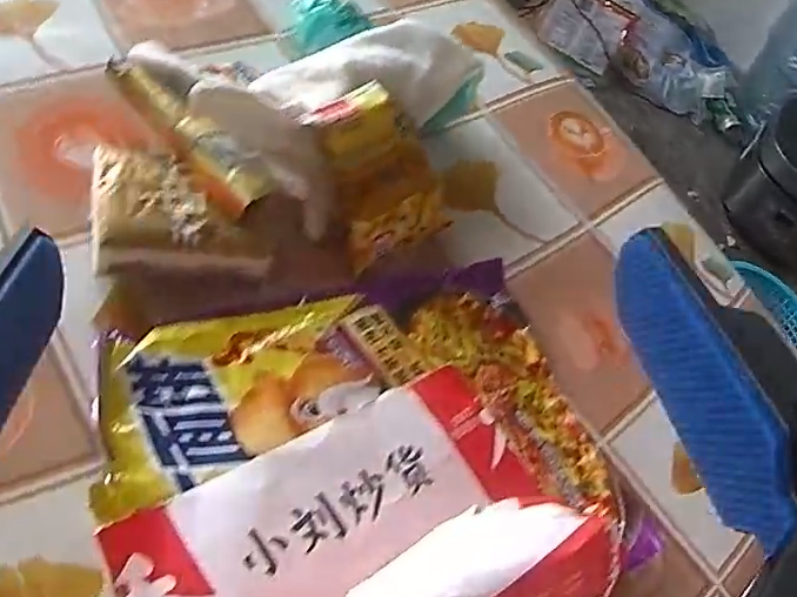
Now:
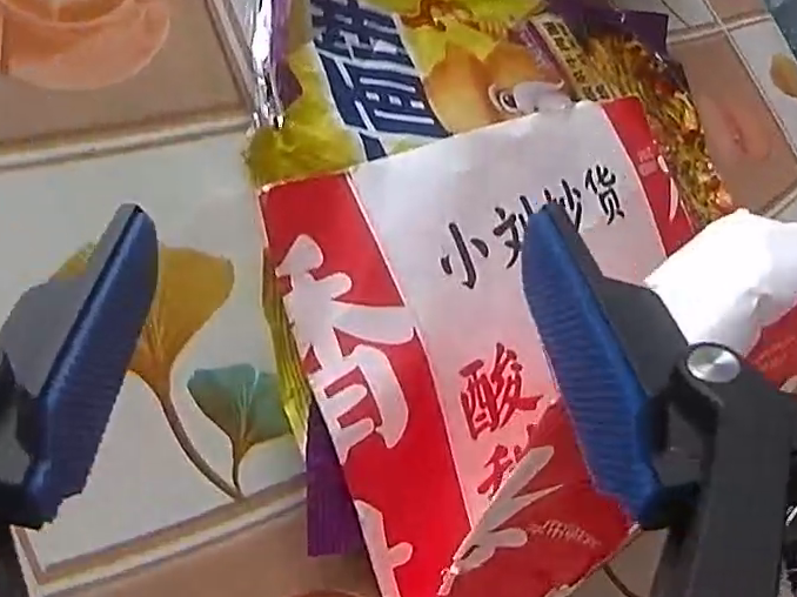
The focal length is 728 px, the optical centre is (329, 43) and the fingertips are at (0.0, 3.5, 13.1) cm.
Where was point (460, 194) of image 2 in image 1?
[258, 506]
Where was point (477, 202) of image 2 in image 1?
[274, 509]
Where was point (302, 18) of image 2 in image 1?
[121, 389]
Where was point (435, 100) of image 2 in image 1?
[241, 428]
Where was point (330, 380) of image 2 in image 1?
out of view
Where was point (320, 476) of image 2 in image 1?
out of view
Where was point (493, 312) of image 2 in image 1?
[296, 588]
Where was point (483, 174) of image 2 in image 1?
[278, 486]
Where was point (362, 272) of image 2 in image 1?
[182, 574]
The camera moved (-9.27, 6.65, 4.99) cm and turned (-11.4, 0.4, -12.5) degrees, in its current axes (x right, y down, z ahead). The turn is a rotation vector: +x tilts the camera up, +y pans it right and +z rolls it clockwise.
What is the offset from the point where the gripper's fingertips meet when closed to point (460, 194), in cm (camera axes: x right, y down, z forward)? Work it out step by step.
In image 1: (258, 506)
Lens distortion: too large to triangulate
Depth by eye ~ 19.4 cm
Right of the camera = (x - centre x) * depth / focal length = (460 - 329) * 19.4 / 728 = 3.5 cm
Down from the camera = (y - centre y) * depth / focal length = (194 - 43) * 19.4 / 728 = 4.0 cm
Offset = (right, down, depth) - fingertips = (3.5, 4.0, 19.4) - (0.0, 3.5, 13.1) = (3.5, 0.5, 6.3) cm
If I closed now, would that point be between the fingertips? no
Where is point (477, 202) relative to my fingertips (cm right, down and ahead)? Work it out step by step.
In image 1: (274, 509)
Lens distortion: too large to triangulate
Depth by eye ~ 19.6 cm
Right of the camera ~ 4.1 cm
Down from the camera ~ 4.4 cm
Offset = (right, down, depth) - fingertips = (4.1, 4.4, 19.6) - (0.0, 3.5, 13.1) = (4.1, 0.9, 6.5) cm
If I closed now, would that point be between the fingertips? no
